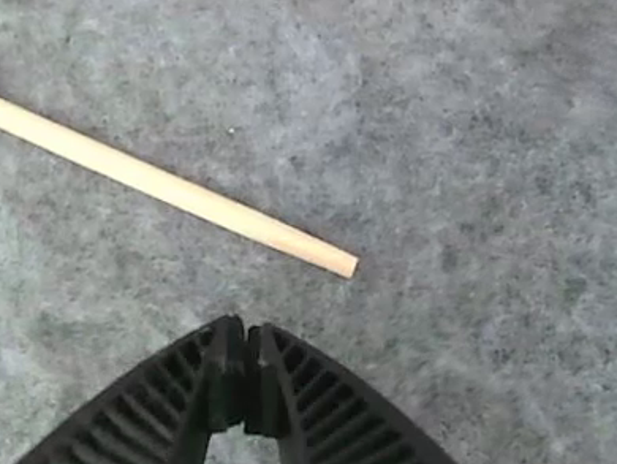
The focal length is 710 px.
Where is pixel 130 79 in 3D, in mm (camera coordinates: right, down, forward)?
(-37, -32, 148)

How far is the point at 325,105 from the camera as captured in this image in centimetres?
14.7

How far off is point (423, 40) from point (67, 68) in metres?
0.07

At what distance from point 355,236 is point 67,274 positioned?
0.191 feet

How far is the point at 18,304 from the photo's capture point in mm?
142

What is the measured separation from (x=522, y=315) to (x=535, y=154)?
3.3cm

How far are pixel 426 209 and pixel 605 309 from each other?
40 mm

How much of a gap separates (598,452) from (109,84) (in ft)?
0.40

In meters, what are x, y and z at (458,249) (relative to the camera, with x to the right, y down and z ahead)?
(0.030, 0.003, 0.143)

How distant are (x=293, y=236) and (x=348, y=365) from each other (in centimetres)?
2.7

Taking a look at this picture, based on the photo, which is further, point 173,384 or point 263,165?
point 263,165

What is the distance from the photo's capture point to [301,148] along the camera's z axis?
0.478ft

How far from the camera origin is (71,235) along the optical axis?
0.14m

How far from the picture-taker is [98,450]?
0.314 feet

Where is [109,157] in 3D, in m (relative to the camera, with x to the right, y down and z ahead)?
(-0.040, -0.015, 0.143)

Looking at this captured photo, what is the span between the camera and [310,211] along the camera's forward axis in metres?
0.14

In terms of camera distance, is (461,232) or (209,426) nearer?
(209,426)

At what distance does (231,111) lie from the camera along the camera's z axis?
14.7 centimetres

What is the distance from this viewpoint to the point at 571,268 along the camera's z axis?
0.14 m

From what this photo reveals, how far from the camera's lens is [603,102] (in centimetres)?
14.6

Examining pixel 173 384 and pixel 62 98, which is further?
pixel 62 98
